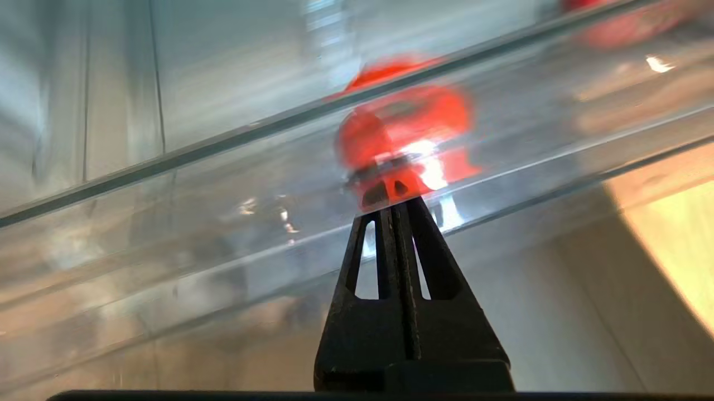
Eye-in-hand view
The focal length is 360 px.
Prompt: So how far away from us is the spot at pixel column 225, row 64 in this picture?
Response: ~313 mm

